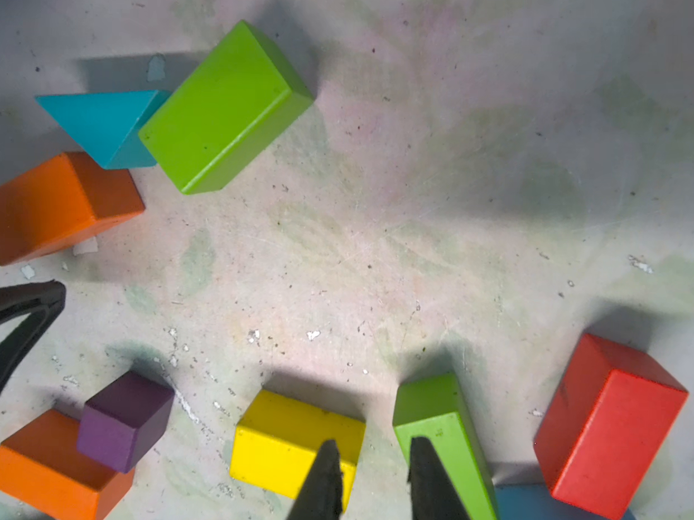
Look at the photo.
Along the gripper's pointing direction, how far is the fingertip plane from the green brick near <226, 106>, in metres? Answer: 0.083 metres along the approach axis.
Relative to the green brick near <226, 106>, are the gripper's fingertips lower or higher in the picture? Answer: In the picture, the gripper's fingertips appear lower than the green brick near <226, 106>.
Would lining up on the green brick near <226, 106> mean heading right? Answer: Nope.
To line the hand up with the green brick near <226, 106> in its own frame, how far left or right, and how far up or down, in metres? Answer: Move the gripper 0.053 metres left and 0.065 metres up.
